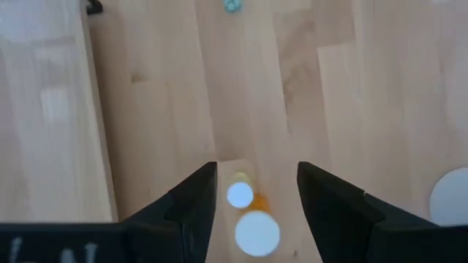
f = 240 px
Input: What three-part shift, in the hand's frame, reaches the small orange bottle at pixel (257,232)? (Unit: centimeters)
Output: right: 1.5, down: 12.3, forward: 9.0
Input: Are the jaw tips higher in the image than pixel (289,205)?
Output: yes
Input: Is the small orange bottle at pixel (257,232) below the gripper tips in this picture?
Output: yes
